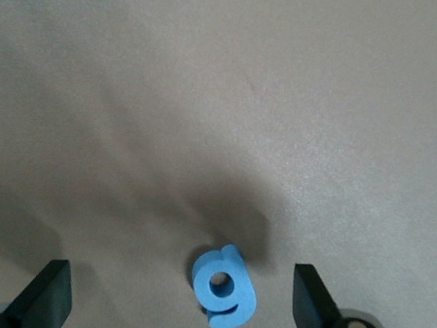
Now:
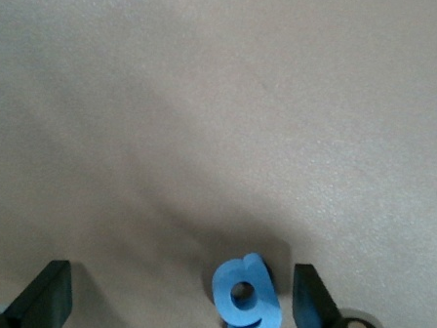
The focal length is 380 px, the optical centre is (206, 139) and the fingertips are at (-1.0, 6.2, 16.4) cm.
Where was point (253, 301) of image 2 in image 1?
[230, 288]
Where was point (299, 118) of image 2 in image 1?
[281, 122]
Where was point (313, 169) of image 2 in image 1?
[287, 171]
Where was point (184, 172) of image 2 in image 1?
[166, 160]
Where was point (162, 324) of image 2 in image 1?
[145, 306]
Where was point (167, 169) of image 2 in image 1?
[149, 155]
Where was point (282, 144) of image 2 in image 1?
[261, 145]
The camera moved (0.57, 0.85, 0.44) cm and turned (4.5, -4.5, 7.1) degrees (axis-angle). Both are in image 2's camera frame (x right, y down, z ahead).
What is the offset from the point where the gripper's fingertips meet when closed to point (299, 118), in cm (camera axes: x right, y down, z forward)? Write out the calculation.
In image 1: (281, 122)
Lens distortion: small
Without the rotation = (281, 122) rotated by (-4.5, 4.5, -7.1) degrees = (311, 141)
Shift in y = 141 − 118 = 23 px
Pixels from centre = 141 − 139 = 2 px
Depth = (focal length × move down − pixels from centre × move ahead) ÷ shift = (380 × 0.85 − 2 × 0.44) ÷ 23 = (323 − 0.88) ÷ 23 = 322.12 ÷ 23 = 14.0 cm
Right of the camera = (x − centre x) × depth ÷ focal length = (299 − 206) × 14.0 ÷ 380 = 3.4 cm
Down from the camera = (y − centre y) × depth ÷ focal length = (118 − 139) × 14.0 ÷ 380 = -0.8 cm
From the fingertips = (right, down, depth) − fingertips = (3.4, -0.8, 14.0) − (-1.0, 6.2, 16.4) = (4.4, -7.0, -2.4) cm
Would the fingertips close on that exact spot? no
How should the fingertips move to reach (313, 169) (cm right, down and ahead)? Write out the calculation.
In image 1: (287, 171)
Lens distortion: small
Without the rotation = (287, 171) rotated by (-4.5, 4.5, -7.1) degrees = (325, 190)
Shift in y = 190 − 169 = 21 px
Pixels from centre = 190 − 139 = 51 px
Depth = (focal length × move down − pixels from centre × move ahead) ÷ shift = (380 × 0.85 − 51 × 0.44) ÷ 21 = (323 − 22.44) ÷ 21 = 300.56 ÷ 21 = 14.3 cm
Right of the camera = (x − centre x) × depth ÷ focal length = (313 − 206) × 14.3 ÷ 380 = 4.0 cm
Down from the camera = (y − centre y) × depth ÷ focal length = (169 − 139) × 14.3 ÷ 380 = 1.1 cm
From the fingertips = (right, down, depth) − fingertips = (4.0, 1.1, 14.3) − (-1.0, 6.2, 16.4) = (5.0, -5.1, -2.1) cm
Would the fingertips close on that exact spot? no
